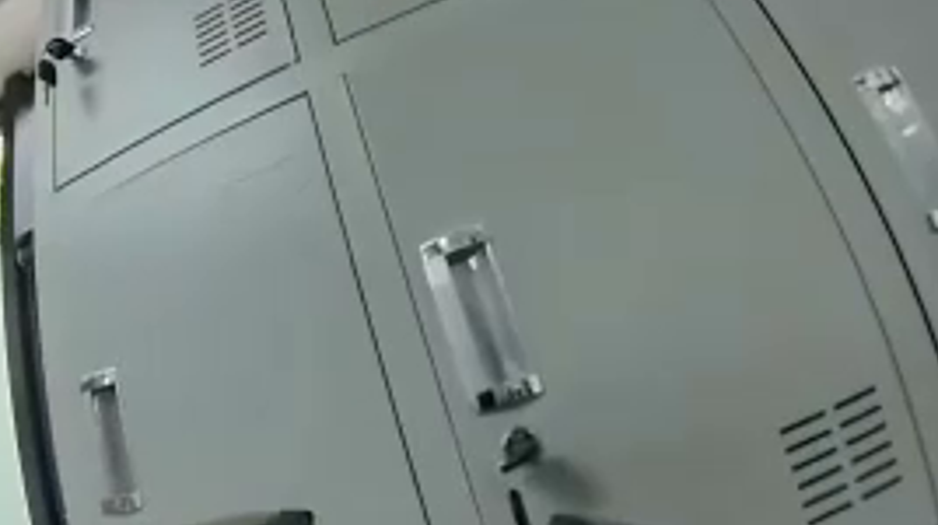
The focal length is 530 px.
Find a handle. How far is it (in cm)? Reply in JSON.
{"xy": [456, 260], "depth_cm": 31.8}
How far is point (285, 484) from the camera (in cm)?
31.4
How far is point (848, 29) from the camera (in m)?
0.285
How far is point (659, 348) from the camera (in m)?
0.278
